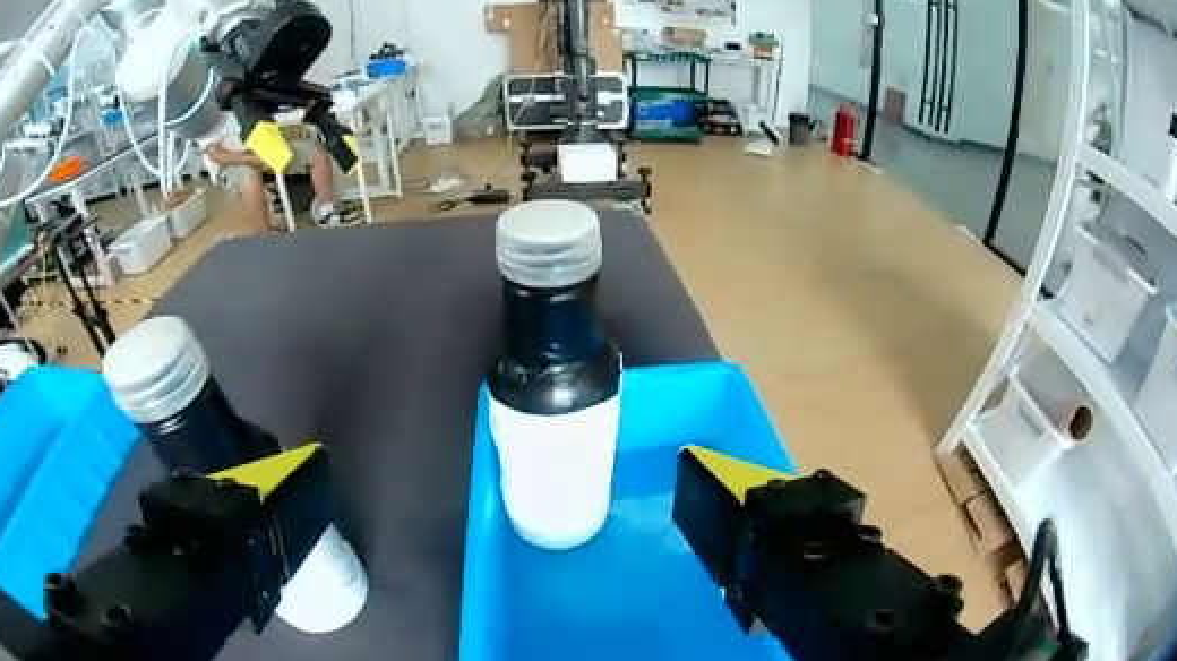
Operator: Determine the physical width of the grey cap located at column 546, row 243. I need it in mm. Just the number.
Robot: 39
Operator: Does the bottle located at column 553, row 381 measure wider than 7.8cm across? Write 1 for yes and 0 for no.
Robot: 0
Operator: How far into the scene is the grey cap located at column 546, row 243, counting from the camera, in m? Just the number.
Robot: 0.17
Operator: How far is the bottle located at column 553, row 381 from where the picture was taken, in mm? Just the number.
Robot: 193
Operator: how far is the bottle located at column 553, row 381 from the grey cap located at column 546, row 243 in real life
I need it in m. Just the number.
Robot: 0.06
